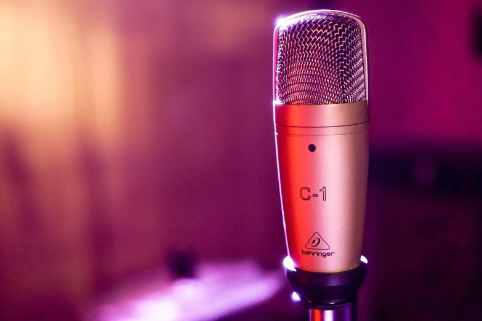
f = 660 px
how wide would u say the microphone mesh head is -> 2.1 inches wide.
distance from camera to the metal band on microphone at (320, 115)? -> Approximately 14.5 inches.
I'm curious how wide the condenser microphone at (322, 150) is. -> Maybe 2.0 inches.
